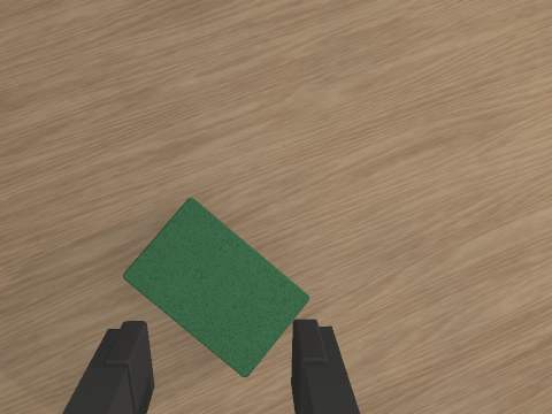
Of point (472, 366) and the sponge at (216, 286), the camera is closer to the sponge at (216, 286).
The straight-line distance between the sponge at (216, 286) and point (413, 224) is 0.16 m.
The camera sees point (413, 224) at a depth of 0.31 m.
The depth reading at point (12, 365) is 0.25 m.
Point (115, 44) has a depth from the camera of 0.28 m.
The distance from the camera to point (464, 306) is 0.31 m.
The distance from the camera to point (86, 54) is 0.27 m.
